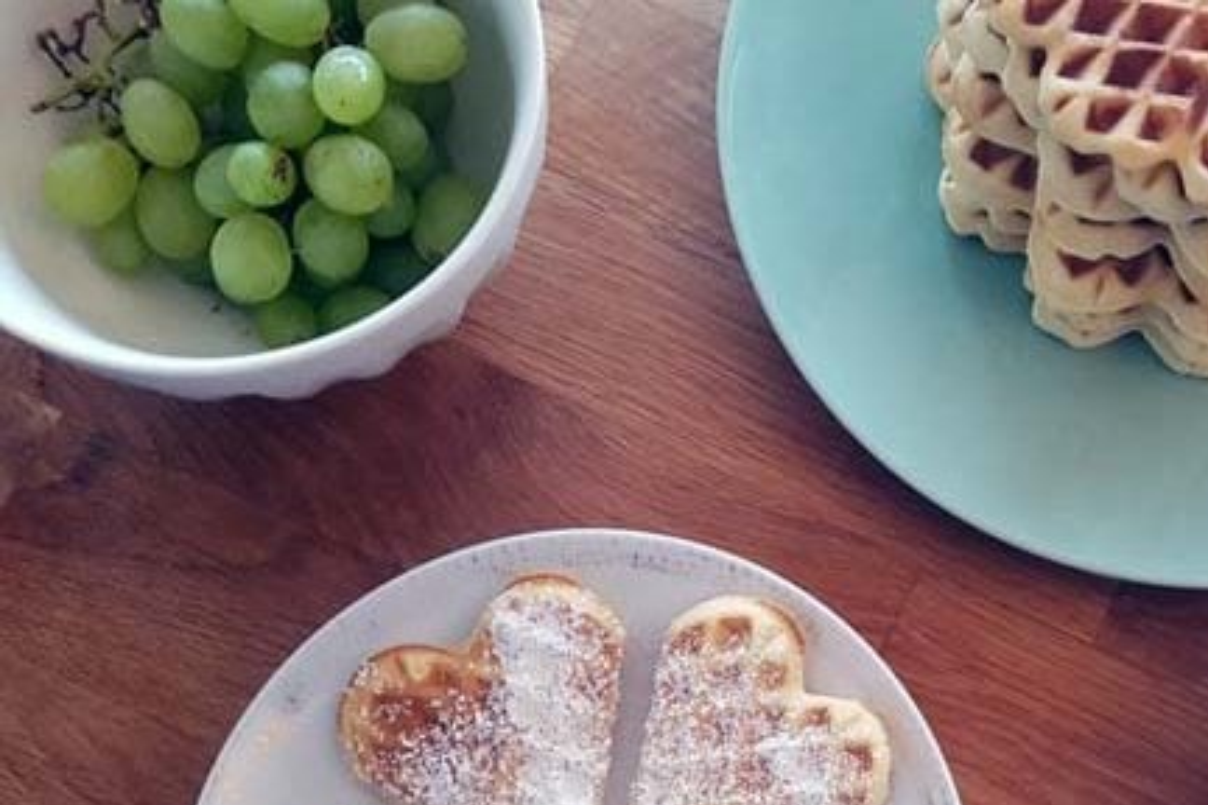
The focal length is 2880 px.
Need depth of the powdered sugar dusted waffle at 499,722 from the camera. I need it in cm. Digits only. Answer: 72.4
